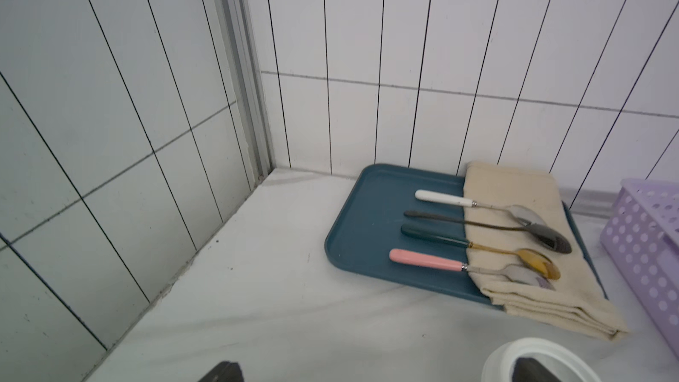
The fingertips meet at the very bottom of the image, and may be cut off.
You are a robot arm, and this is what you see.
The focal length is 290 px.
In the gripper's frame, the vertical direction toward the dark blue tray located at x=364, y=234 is down.
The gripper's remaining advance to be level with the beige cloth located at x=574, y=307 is 12.7 centimeters.
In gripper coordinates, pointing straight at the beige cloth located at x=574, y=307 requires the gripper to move down.
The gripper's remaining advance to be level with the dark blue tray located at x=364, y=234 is 24.6 centimeters.
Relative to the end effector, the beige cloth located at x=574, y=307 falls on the right.
